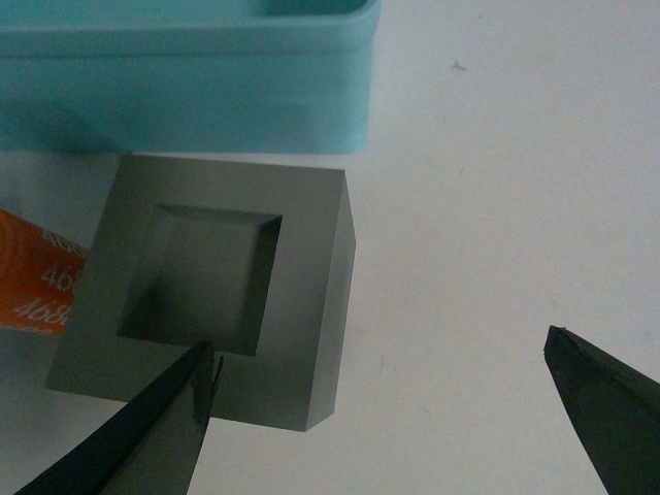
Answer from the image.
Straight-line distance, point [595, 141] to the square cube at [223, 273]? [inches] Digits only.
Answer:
8.7
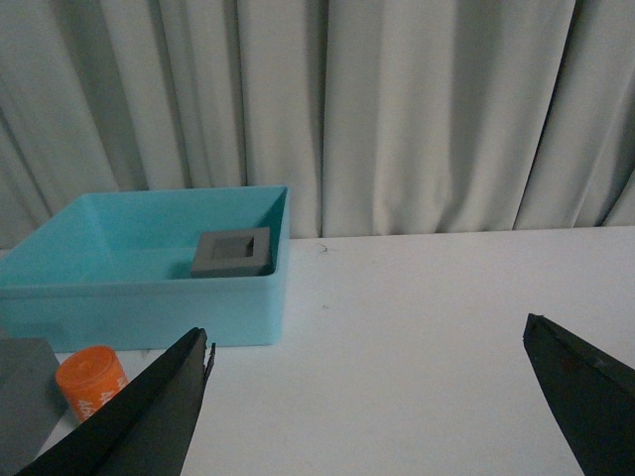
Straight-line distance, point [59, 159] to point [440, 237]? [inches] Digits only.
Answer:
23.4
